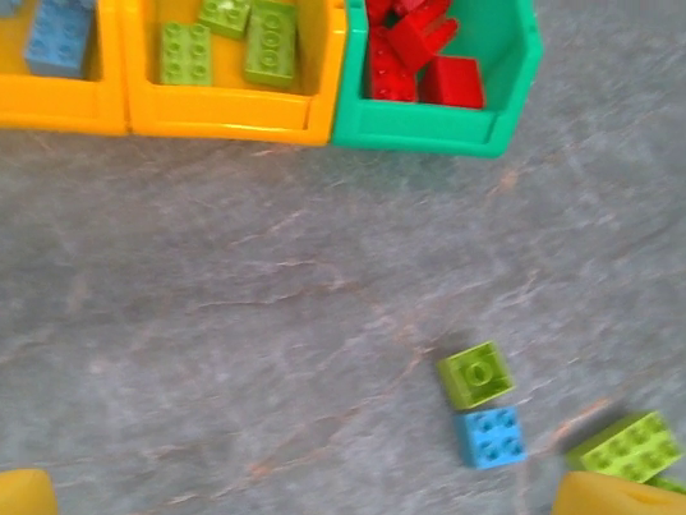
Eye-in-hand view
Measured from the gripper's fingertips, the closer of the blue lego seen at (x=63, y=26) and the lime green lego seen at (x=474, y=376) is the lime green lego.
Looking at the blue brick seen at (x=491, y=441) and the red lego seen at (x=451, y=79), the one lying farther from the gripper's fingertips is the red lego.
